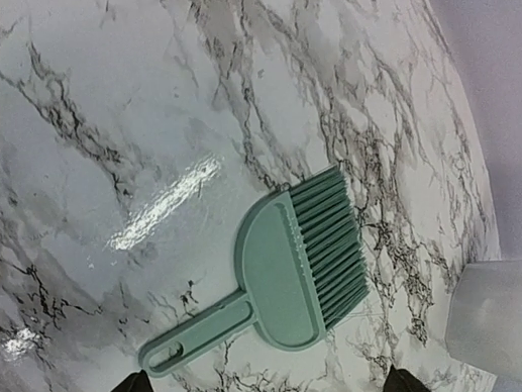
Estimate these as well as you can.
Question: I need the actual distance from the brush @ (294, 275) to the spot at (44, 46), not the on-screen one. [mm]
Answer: 219

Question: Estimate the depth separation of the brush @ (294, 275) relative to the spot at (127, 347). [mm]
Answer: 71

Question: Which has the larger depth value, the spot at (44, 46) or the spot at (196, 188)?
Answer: spot at (196, 188)

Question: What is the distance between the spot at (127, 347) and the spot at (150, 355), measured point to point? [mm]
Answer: 14

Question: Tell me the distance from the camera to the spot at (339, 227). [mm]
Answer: 266

